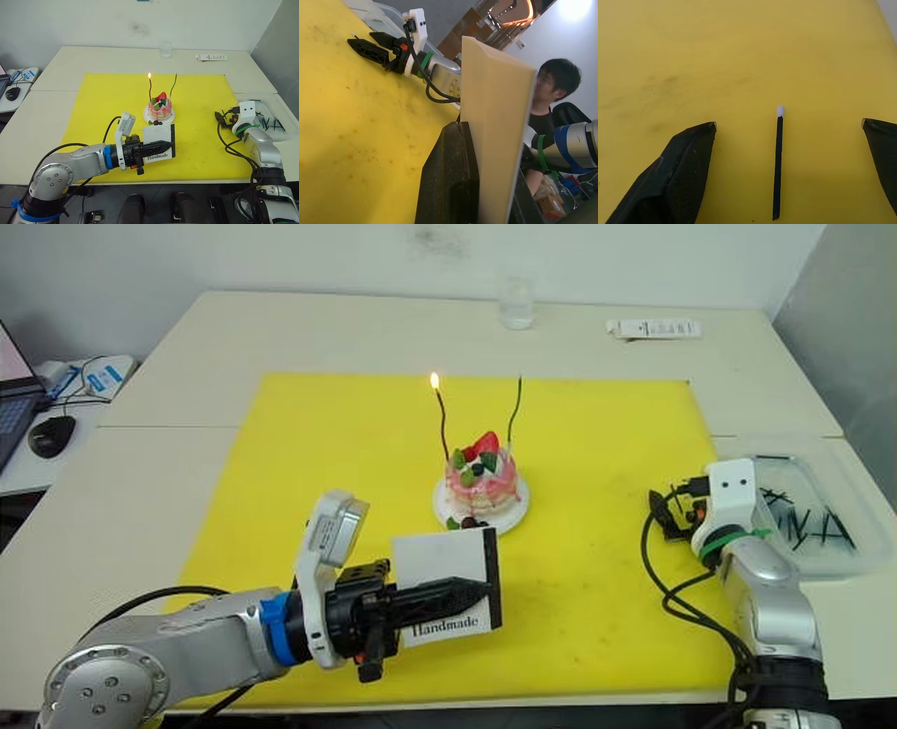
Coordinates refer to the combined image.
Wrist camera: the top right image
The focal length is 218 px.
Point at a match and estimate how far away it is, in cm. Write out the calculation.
Pixel: (777, 162)
Edges: (776, 220), (780, 105)
Apparent size = √((780 − 776)² + (220 − 105)²) = 115 px
Actual size ≈ 5.1 cm
Distance = focal length × actual size / apparent size = 218 × 5.1 / 115 = 9.7 cm
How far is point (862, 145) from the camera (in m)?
0.099
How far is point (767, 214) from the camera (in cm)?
8.3
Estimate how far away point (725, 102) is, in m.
0.113
